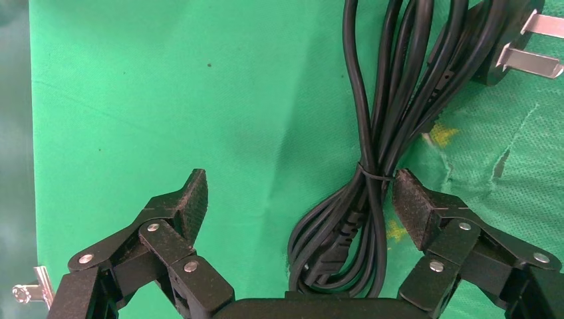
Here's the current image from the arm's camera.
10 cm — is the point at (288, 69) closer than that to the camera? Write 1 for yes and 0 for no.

0

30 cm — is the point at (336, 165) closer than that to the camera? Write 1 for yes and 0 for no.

1

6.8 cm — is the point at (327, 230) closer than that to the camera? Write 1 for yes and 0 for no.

0

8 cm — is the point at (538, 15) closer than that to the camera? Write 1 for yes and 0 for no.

0

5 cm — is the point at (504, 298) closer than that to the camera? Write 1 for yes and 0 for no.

0

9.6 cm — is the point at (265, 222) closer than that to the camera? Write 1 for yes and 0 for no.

0

